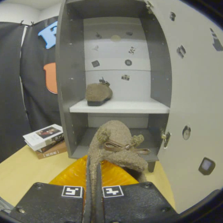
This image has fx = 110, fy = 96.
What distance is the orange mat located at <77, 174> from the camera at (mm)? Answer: about 91 millimetres
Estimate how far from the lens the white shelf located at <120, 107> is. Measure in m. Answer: about 0.382 metres
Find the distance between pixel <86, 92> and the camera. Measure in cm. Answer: about 37.3 centimetres
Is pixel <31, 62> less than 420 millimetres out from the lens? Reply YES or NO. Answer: NO
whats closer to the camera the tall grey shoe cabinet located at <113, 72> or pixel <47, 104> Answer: the tall grey shoe cabinet located at <113, 72>
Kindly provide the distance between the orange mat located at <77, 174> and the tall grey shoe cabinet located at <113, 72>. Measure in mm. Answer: about 552 millimetres
